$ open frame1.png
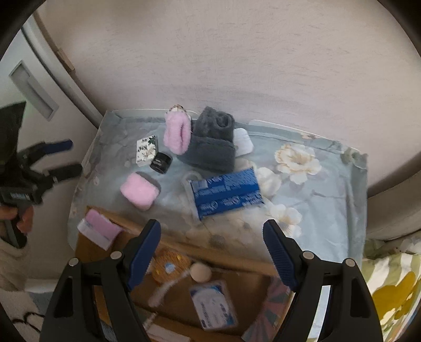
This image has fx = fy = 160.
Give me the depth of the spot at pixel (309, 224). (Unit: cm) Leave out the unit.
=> 25
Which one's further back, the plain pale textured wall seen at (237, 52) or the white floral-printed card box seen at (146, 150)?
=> white floral-printed card box
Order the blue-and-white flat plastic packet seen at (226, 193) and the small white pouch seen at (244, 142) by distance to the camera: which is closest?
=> blue-and-white flat plastic packet
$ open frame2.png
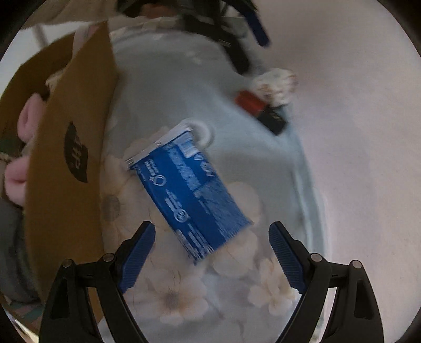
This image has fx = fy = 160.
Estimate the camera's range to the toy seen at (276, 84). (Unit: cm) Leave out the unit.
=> 17
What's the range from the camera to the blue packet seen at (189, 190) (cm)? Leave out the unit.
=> 14
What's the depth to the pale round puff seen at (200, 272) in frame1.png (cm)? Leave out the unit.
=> 22
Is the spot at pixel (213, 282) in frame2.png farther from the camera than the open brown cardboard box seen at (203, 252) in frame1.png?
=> No
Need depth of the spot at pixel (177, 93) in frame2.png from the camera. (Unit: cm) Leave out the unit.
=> 18
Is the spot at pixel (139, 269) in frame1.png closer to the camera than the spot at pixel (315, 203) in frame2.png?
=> Yes
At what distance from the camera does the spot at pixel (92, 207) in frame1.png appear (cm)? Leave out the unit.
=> 21
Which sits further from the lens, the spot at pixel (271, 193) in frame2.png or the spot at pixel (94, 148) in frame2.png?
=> spot at pixel (271, 193) in frame2.png
